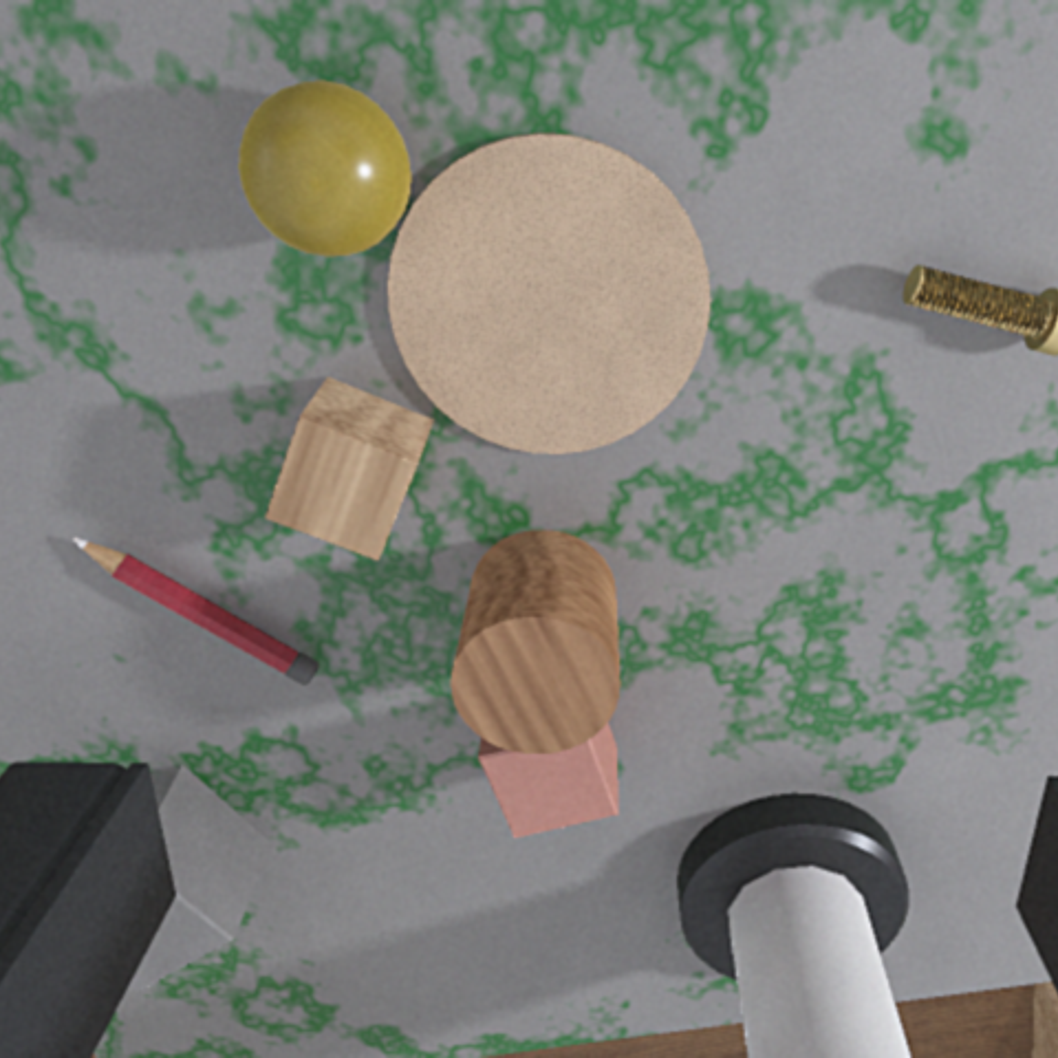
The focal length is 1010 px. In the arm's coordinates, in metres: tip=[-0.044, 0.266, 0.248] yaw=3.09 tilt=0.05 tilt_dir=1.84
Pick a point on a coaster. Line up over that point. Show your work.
Coaster: pixel (549, 294)
Where the gripper would land: (594, 306)
Error right in the picture ~ -0.013 m
Error up in the picture ~ 0.003 m
Picture right, in the arm's axes = (cos(yaw), sin(yaw)) = (cos(3.09), sin(3.09)) = (-0.999, 0.052)
Picture up, in the arm's axes = (-sin(yaw), cos(yaw)) = (-0.052, -0.999)
Move = error right * picture right + error up * picture up = -0.013 * (-0.999, 0.052) + 0.003 * (-0.052, -0.999) = (0.013, -0.004) m
Target = tip + move = (-0.044, 0.266) + (0.013, -0.004) = (-0.031, 0.262) m
Length of the move = sqrt(0.013**2 + (-0.004)**2) = 0.014 m
Lined up already (within 0.02 m)? 0.014 < 0.02, so yes
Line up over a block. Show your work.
Block: pixel (349, 468)
Where the gripper would land: (594, 306)
Error right in the picture ~ -0.069 m
Error up in the picture ~ -0.040 m
Picture right, in the arm's axes = (cos(yaw), sin(yaw)) = (cos(3.09), sin(3.09)) = (-0.999, 0.052)
Picture up, in the arm's axes = (-sin(yaw), cos(yaw)) = (-0.052, -0.999)
Move = error right * picture right + error up * picture up = -0.069 * (-0.999, 0.052) + (-0.040) * (-0.052, -0.999) = (0.071, 0.036) m
Target = tip + move = (-0.044, 0.266) + (0.071, 0.036) = (0.027, 0.302) m
Length of the move = sqrt(0.071**2 + 0.036**2) = 0.080 m
Lined up already (within 0.02 m)? 0.080 >= 0.02, so no
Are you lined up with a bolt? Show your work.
Bolt: pixel (999, 307)
Where the gripper would land: (594, 306)
Error right in the picture ~ 0.115 m
Error up in the picture ~ 0.004 m
Picture right, in the arm's axes = (cos(yaw), sin(yaw)) = (cos(3.09), sin(3.09)) = (-0.999, 0.052)
Picture up, in the arm's axes = (-sin(yaw), cos(yaw)) = (-0.052, -0.999)
Move = error right * picture right + error up * picture up = 0.115 * (-0.999, 0.052) + 0.004 * (-0.052, -0.999) = (-0.115, 0.002) m
Target = tip + move = (-0.044, 0.266) + (-0.115, 0.002) = (-0.159, 0.268) m
Length of the move = sqrt((-0.115)**2 + 0.002**2) = 0.115 m
Lined up (within 0.02 m)? 0.115 >= 0.02, so no
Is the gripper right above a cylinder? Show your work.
Cylinder: pixel (538, 644)
Where the gripper would land: (594, 306)
Error right in the picture ~ -0.016 m
Error up in the picture ~ -0.086 m
Picture right, in the arm's axes = (cos(yaw), sin(yaw)) = (cos(3.09), sin(3.09)) = (-0.999, 0.052)
Picture up, in the arm's axes = (-sin(yaw), cos(yaw)) = (-0.052, -0.999)
Move = error right * picture right + error up * picture up = -0.016 * (-0.999, 0.052) + (-0.086) * (-0.052, -0.999) = (0.020, 0.085) m
Target = tip + move = (-0.044, 0.266) + (0.020, 0.085) = (-0.024, 0.351) m
Length of the move = sqrt(0.020**2 + 0.085**2) = 0.087 m
Lined up (within 0.02 m)? 0.087 >= 0.02, so no
